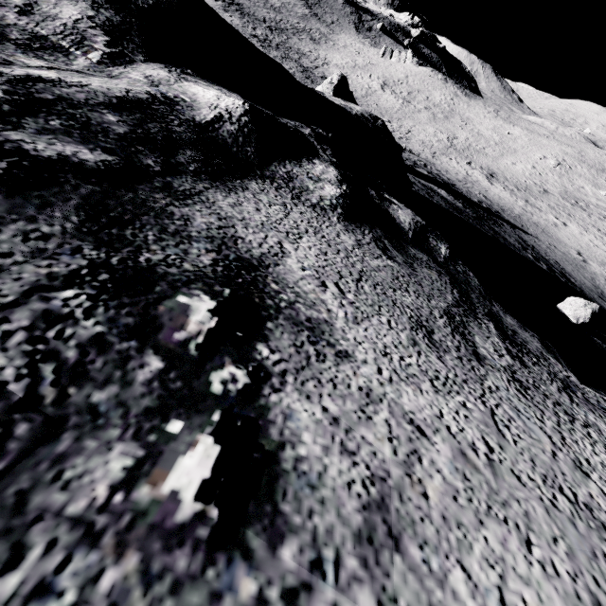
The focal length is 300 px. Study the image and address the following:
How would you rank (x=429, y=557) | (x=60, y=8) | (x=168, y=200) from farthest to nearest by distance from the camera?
(x=60, y=8), (x=168, y=200), (x=429, y=557)

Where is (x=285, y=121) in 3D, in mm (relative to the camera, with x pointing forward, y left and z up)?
(3875, 224, 2319)

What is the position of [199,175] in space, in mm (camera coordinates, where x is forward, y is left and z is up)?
(2084, 713, 876)

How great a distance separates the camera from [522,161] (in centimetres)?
4325

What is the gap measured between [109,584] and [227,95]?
12.4 ft

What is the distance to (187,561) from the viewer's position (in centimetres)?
67

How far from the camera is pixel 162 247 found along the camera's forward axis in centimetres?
145

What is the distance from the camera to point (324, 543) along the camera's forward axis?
0.80 m

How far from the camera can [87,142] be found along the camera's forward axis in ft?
5.64

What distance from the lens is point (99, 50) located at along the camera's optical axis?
2777 millimetres

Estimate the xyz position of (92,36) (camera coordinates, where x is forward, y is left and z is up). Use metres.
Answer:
(2.82, 1.96, 2.48)

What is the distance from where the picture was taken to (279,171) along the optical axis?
8.91 feet

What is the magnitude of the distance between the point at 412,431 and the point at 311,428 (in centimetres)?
45

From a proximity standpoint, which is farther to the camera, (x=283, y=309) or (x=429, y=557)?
(x=283, y=309)

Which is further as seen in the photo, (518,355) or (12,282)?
(518,355)

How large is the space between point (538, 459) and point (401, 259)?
5.43 ft

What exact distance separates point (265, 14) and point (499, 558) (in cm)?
8897

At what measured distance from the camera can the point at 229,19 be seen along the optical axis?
51188 millimetres

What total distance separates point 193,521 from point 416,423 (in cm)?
90

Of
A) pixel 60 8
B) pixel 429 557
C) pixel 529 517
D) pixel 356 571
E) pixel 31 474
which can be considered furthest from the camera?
pixel 60 8

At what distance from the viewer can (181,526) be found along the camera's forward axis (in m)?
0.71

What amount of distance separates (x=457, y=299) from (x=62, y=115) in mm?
2947

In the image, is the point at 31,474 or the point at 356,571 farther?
the point at 356,571
